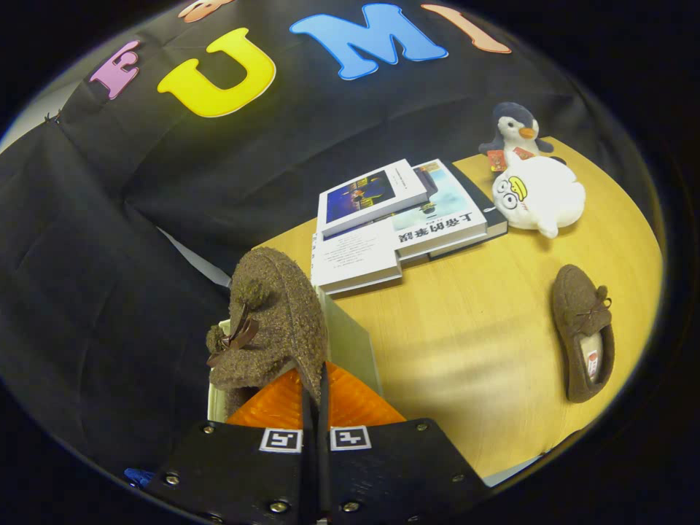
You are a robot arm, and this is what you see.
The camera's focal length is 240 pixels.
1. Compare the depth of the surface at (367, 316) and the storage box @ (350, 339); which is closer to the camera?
the storage box @ (350, 339)
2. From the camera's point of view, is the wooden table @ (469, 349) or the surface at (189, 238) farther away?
the surface at (189, 238)
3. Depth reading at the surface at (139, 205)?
64.5 centimeters
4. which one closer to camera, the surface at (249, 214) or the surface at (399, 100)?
the surface at (399, 100)
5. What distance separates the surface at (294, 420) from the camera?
7.6 centimeters
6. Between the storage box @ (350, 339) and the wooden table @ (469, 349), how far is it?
18.1 centimeters
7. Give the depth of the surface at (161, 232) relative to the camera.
75.7 centimeters
